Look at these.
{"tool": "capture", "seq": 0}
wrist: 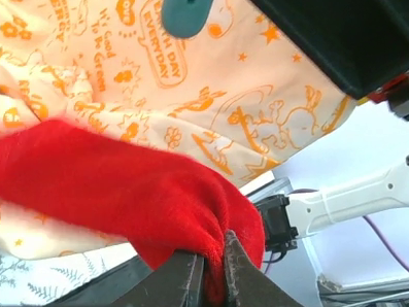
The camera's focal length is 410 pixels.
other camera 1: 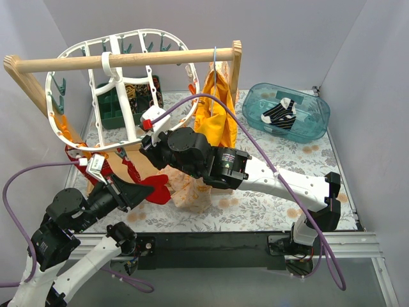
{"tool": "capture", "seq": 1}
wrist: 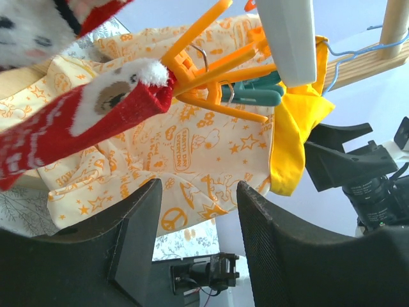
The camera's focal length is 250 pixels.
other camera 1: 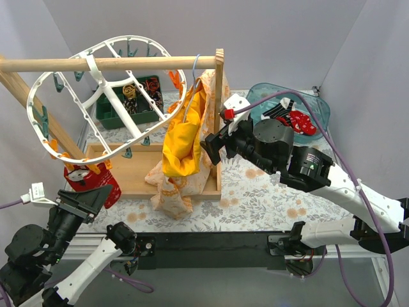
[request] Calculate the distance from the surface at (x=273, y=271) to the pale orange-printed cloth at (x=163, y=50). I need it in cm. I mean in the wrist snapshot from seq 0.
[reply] 55.8 centimeters
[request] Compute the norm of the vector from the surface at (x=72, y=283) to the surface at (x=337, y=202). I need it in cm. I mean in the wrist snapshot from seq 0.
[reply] 35.1 centimeters
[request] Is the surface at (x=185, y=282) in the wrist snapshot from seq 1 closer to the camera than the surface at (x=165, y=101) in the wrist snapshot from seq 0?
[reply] no
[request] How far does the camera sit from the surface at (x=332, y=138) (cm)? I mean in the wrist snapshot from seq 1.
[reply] 43.1 centimeters
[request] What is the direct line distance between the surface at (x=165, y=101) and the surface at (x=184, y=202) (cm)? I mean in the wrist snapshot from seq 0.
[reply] 22.2 centimeters
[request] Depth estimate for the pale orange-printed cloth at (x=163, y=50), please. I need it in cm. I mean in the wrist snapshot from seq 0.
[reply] 34.1 centimeters
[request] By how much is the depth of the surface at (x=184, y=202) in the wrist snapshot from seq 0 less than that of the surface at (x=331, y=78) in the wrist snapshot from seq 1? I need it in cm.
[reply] 26.9 centimeters
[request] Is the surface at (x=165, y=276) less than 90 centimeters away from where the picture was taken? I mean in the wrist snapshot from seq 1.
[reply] yes
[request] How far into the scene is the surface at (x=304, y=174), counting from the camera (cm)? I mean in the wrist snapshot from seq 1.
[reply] 91.8 centimeters
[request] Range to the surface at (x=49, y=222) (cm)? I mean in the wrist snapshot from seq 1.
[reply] 40.9 centimeters
